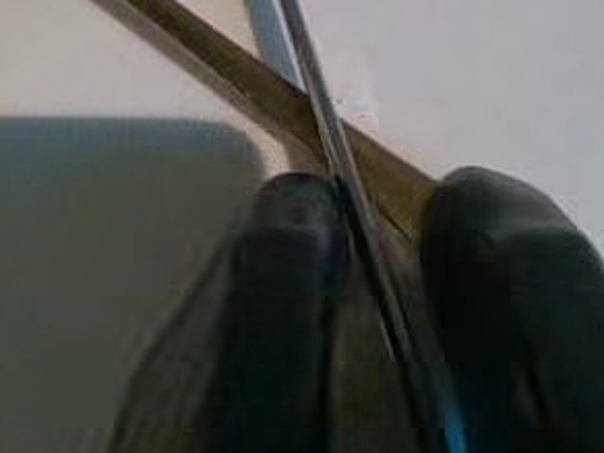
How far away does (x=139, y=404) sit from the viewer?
0.225 feet

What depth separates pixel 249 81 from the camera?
0.387 feet

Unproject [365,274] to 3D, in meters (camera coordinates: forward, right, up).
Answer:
(0.112, 0.008, -0.006)

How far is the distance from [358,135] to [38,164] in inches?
1.80

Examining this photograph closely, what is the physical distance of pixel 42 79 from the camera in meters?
0.124

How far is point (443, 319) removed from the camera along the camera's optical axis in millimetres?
89

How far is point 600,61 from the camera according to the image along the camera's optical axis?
0.126m

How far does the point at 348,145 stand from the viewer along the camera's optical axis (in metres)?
0.115

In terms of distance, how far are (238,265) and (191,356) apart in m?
0.011

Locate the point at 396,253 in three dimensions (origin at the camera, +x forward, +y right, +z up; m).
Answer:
(0.114, 0.013, -0.004)

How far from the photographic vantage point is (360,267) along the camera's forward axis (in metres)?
0.112

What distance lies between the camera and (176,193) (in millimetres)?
116

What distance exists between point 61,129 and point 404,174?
0.162 ft

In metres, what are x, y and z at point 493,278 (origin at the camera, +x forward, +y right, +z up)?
(0.074, 0.017, -0.005)

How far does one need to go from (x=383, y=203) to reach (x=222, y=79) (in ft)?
0.097

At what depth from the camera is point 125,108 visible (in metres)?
0.120
